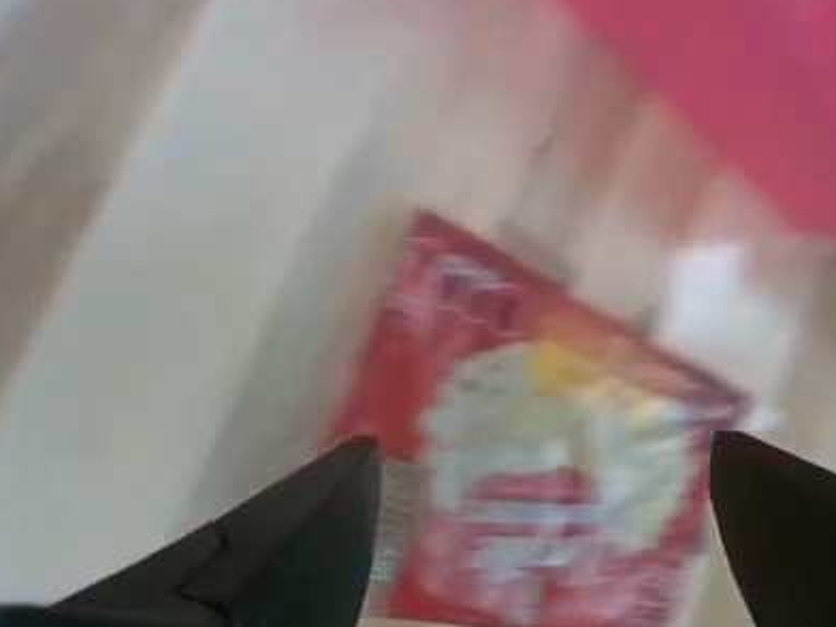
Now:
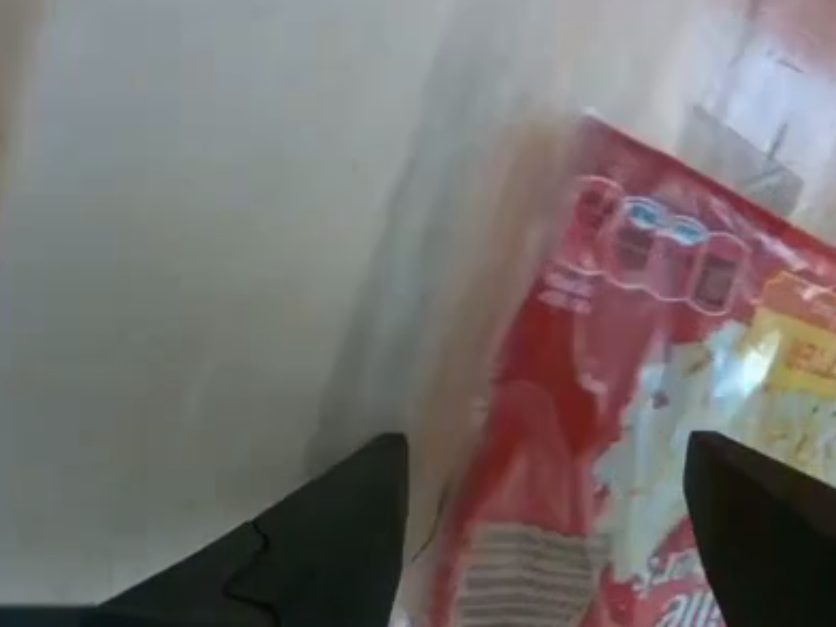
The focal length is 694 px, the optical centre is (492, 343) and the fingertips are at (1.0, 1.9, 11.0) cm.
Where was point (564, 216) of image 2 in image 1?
[405, 258]
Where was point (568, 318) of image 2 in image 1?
[403, 322]
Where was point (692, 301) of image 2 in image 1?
[491, 324]
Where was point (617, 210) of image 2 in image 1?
[440, 260]
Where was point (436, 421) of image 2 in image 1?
[318, 381]
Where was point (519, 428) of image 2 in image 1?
[370, 387]
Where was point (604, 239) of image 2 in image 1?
[428, 272]
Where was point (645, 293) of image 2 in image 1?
[457, 313]
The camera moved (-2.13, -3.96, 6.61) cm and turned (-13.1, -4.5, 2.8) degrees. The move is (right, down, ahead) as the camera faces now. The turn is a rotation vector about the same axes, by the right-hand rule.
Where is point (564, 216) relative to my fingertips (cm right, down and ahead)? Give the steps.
Same point in image 1: (405, 258)
Lens distortion: small
With the camera's turn undone = (405, 258) rotated by (13.1, 4.5, -2.8) degrees = (449, 94)
Disparity in y = 94 − 216 = -122 px
Pixels from centre = 94 − 343 = -249 px
Depth = (focal length × move down − pixels from centre × move ahead) / disparity = (694 × (-3.96) − (-249) × 6.61) / (-122) = (-2748.24 − (-1645.89)) / (-122) = -1102.35 / (-122) = 9.0 cm
Right of the camera = (x − centre x) × depth / focal length = (564 − 492) × 9.0 / 694 = 0.9 cm
Down from the camera = (y − centre y) × depth / focal length = (216 − 343) × 9.0 / 694 = -1.6 cm
From the fingertips = (right, down, depth) − fingertips = (0.9, -1.6, 9.0) − (1.0, 1.9, 11.0) = (-0.1, -3.5, -2.0) cm
Between the fingers? no
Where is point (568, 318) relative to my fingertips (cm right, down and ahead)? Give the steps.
Same point in image 1: (403, 322)
Lens distortion: small
With the camera's turn undone = (403, 322) rotated by (13.1, 4.5, -2.8) degrees = (451, 163)
Disparity in y = 163 − 318 = -155 px
Pixels from centre = 163 − 343 = -180 px
Depth = (focal length × move down − pixels from centre × move ahead) / disparity = (694 × (-3.96) − (-180) × 6.61) / (-155) = (-2748.24 − (-1189.8)) / (-155) = -1558.44 / (-155) = 10.1 cm
Right of the camera = (x − centre x) × depth / focal length = (568 − 492) × 10.1 / 694 = 1.1 cm
Down from the camera = (y − centre y) × depth / focal length = (318 − 343) × 10.1 / 694 = -0.4 cm
From the fingertips = (right, down, depth) − fingertips = (1.1, -0.4, 10.1) − (1.0, 1.9, 11.0) = (0.1, -2.3, -0.9) cm
Between the fingers? no
